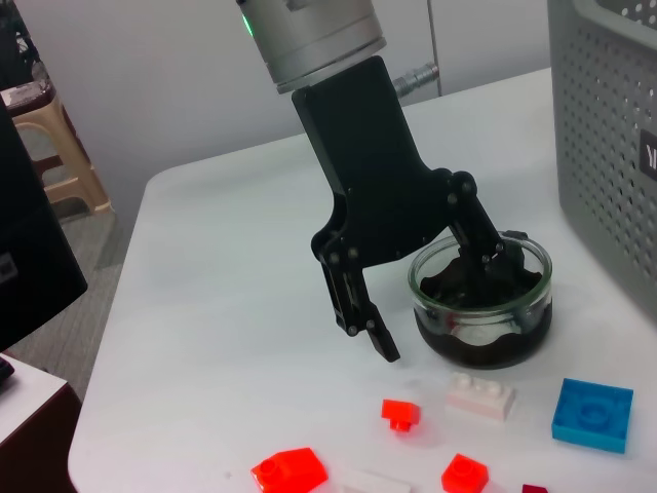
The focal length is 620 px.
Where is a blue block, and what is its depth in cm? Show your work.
Position in the image: (591, 416)
Opposite edges: (587, 446), (597, 384)
Span in pixels = sqrt((597 - 587)^2 + (446 - 384)^2) = 63 px
True span ≈ 3.1 cm
Depth = focal length * true span / span in pixels = 620 * 3.1 / 63 = 30.5 cm
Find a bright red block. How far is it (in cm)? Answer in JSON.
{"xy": [293, 471], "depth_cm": 29.6}
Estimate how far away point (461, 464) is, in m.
0.286
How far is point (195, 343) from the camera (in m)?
0.415
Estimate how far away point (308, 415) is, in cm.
34.1
